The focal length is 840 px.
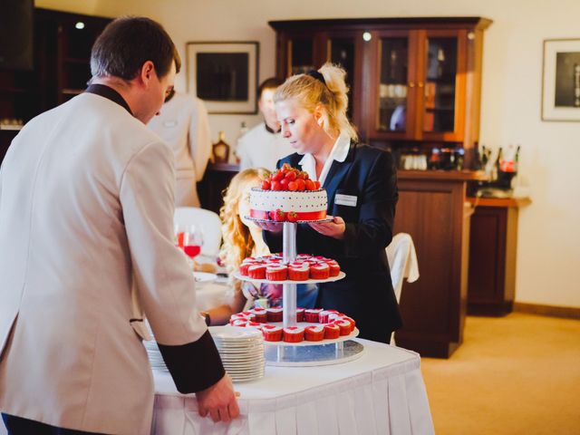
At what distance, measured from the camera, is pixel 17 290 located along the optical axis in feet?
5.13

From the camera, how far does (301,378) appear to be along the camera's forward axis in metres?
1.97

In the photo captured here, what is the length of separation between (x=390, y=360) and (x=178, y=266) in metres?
0.76

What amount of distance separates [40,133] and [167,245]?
0.33m

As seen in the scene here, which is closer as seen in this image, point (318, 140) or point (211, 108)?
point (318, 140)

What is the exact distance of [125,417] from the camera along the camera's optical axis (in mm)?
1587

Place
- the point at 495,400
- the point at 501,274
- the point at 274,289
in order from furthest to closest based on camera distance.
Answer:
the point at 501,274 → the point at 495,400 → the point at 274,289

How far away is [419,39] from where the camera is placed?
6.50 m

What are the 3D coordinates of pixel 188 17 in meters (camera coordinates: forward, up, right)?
(7.47, 1.77, -0.90)

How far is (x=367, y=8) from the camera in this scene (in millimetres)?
6926

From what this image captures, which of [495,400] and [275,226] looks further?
[495,400]

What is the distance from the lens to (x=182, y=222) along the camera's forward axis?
179 inches

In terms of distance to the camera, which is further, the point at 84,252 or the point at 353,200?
the point at 353,200

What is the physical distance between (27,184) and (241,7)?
19.6ft

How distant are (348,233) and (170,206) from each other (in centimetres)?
79

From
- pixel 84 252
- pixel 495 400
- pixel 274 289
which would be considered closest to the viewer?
pixel 84 252

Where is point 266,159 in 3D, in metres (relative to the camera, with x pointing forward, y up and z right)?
(5.05, 0.34, -0.14)

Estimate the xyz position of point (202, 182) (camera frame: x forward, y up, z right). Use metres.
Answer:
(5.96, 0.25, -0.62)

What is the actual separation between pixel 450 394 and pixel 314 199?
258cm

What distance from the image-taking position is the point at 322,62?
673cm

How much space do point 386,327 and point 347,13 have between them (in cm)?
493

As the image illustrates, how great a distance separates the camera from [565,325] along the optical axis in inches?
244

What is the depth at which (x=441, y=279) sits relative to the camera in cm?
509
